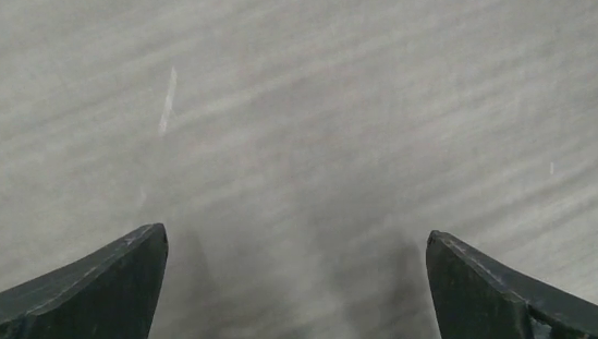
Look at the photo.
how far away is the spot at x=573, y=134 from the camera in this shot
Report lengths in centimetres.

18.2 cm

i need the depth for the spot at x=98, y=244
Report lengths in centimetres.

17.4 cm

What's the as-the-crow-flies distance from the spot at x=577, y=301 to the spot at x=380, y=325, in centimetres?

8.0 cm

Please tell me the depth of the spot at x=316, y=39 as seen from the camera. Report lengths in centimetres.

20.2 cm

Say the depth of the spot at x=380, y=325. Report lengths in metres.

0.160 m

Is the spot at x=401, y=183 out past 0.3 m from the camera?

no

